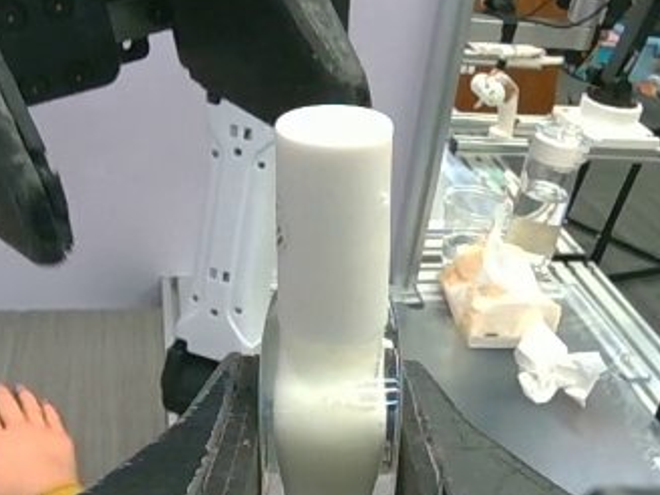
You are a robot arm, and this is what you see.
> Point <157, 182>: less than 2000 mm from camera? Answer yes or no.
yes
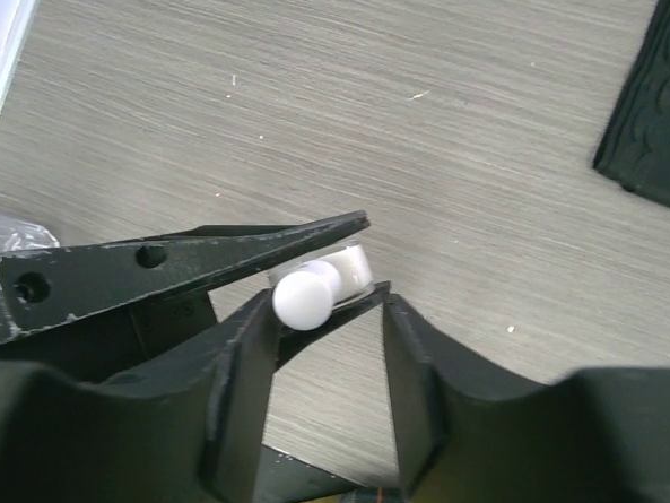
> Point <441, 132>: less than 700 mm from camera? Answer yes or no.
yes
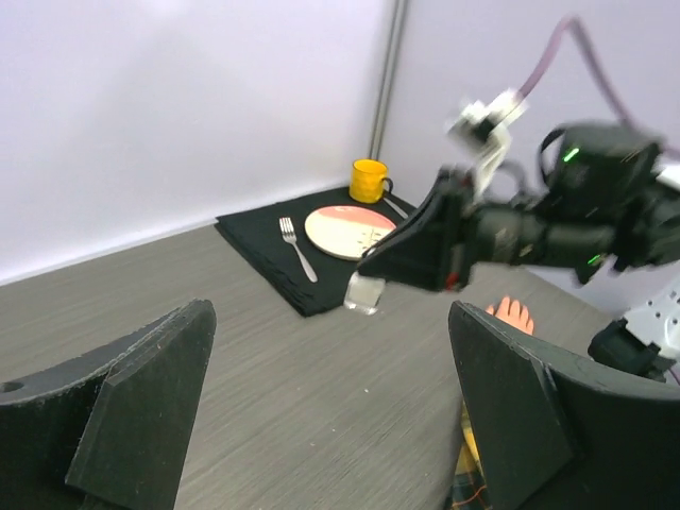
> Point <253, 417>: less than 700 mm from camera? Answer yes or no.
yes
